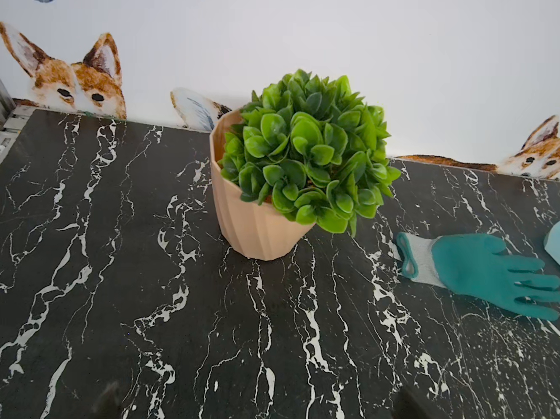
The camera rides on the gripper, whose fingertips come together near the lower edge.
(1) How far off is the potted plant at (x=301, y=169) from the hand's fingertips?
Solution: 6.1 in
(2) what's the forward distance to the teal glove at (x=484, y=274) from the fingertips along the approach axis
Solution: 9.7 in
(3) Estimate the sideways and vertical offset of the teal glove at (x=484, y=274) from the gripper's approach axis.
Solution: 11.4 in right, 4.4 in down
